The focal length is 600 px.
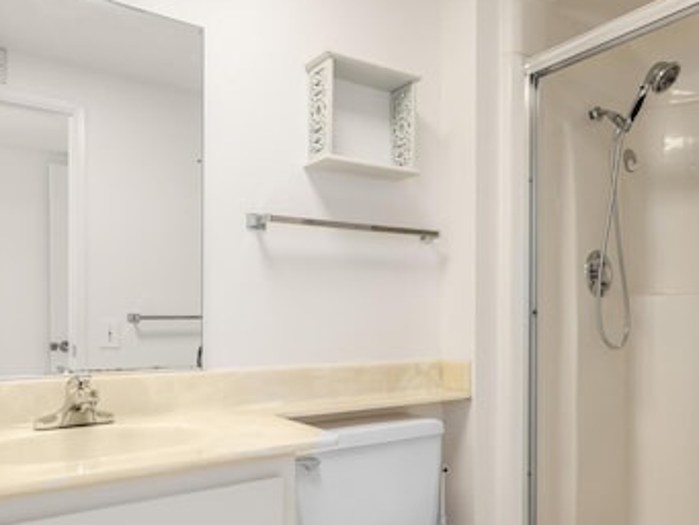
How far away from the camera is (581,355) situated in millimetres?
2155

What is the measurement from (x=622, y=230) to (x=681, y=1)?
0.98 meters

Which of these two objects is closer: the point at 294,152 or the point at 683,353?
the point at 294,152

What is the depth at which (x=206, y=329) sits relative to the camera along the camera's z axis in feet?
5.63

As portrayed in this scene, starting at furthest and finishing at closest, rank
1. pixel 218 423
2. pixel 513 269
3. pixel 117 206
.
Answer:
1. pixel 513 269
2. pixel 117 206
3. pixel 218 423

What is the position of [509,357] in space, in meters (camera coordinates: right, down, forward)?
(0.56, 0.33, 1.98)

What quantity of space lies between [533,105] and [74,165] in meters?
1.42

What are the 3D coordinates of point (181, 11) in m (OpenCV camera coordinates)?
(-0.44, -0.67, 1.77)

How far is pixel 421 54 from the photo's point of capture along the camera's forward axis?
215 cm

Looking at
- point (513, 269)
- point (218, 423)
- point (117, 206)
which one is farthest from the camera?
point (513, 269)

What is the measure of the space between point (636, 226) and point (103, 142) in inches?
76.8

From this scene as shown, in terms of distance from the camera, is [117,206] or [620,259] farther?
[620,259]

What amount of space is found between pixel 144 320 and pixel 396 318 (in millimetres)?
789

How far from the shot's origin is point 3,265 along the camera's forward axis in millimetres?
1528

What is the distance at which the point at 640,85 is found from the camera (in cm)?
228

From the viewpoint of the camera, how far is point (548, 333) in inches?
81.4

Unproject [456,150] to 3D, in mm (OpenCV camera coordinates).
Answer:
(386, -387, 2099)

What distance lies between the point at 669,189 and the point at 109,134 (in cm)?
205

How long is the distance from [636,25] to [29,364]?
6.03 feet

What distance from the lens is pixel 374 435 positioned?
1.63 metres

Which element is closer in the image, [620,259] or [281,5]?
[281,5]

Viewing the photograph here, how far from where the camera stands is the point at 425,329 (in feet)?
6.81

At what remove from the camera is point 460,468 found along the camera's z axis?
2.00 meters
